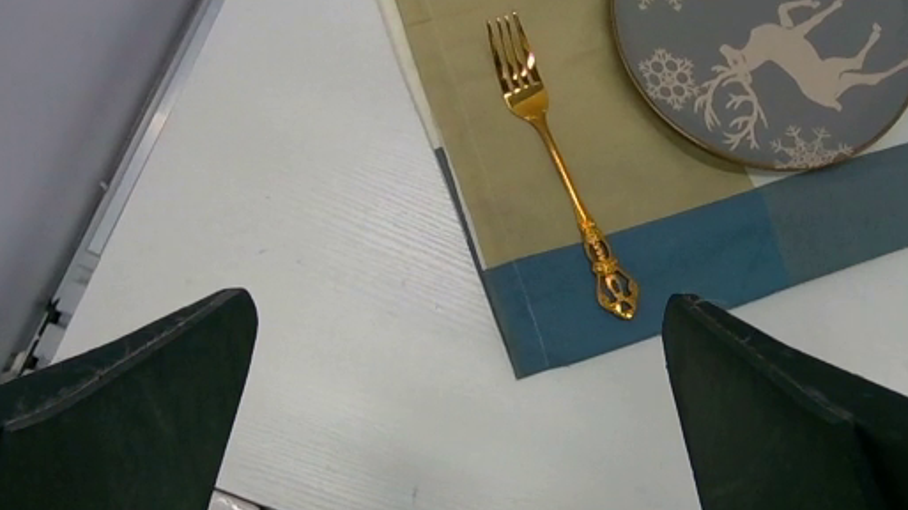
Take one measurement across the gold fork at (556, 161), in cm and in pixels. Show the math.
Physical span ≈ 20.8 cm
Edges: (494, 20), (627, 320)
Apparent span = sqrt((627 - 494)^2 + (320 - 20)^2) = 328 px
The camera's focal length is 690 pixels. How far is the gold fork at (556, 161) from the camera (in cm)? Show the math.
Depth = focal length * physical span / apparent span = 690 * 20.8 / 328 = 43.8 cm
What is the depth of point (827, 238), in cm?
43.6
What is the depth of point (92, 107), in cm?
42.4
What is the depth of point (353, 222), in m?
0.425
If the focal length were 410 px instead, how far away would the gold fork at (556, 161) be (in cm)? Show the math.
Depth = focal length * physical span / apparent span = 410 * 20.8 / 328 = 26.0 cm
